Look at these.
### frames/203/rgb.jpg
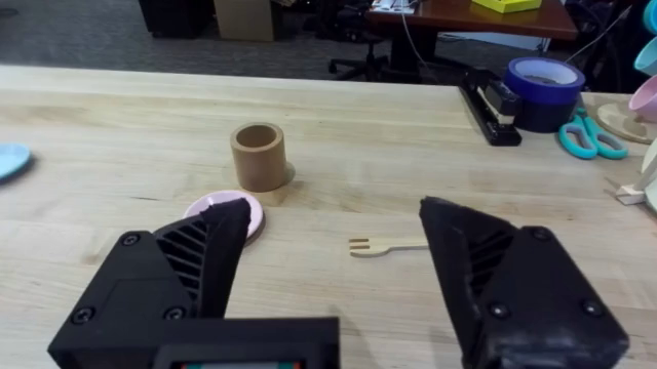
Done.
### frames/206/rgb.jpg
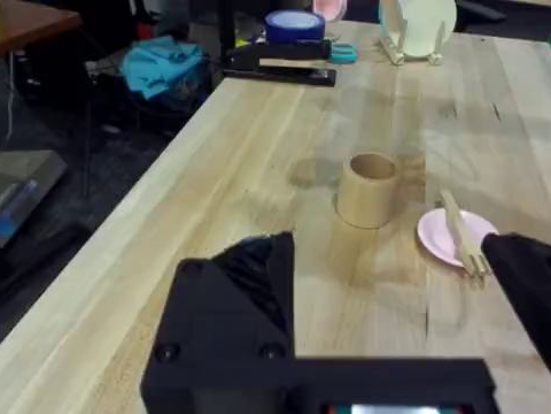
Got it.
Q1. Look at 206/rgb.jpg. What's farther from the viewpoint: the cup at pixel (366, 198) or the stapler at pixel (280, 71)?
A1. The stapler

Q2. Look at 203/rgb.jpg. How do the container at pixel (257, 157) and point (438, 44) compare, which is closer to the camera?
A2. The container at pixel (257, 157)

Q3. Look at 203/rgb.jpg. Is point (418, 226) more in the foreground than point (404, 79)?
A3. Yes

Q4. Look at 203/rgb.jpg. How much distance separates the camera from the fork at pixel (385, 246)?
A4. 36.0 cm

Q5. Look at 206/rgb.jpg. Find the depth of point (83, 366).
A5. 31.3 cm

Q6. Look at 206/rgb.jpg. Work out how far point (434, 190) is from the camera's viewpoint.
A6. 46.6 cm

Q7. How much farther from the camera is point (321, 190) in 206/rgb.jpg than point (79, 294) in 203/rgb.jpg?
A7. 14.2 cm

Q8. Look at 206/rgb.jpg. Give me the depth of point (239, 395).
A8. 9.4 cm

